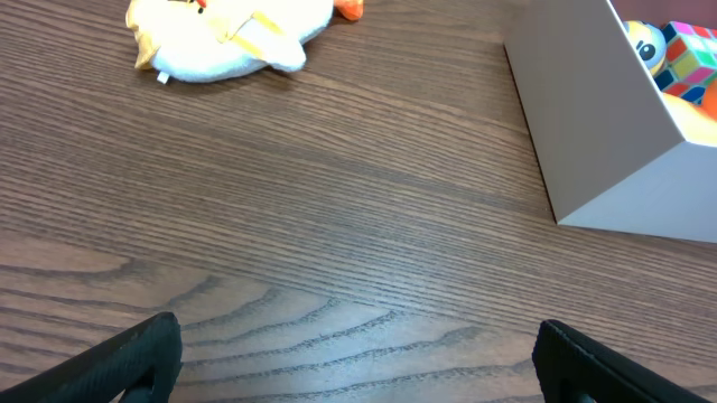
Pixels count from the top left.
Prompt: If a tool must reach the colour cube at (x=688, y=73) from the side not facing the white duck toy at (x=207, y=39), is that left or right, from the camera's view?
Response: right

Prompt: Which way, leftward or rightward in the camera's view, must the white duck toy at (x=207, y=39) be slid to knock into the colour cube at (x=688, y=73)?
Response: rightward

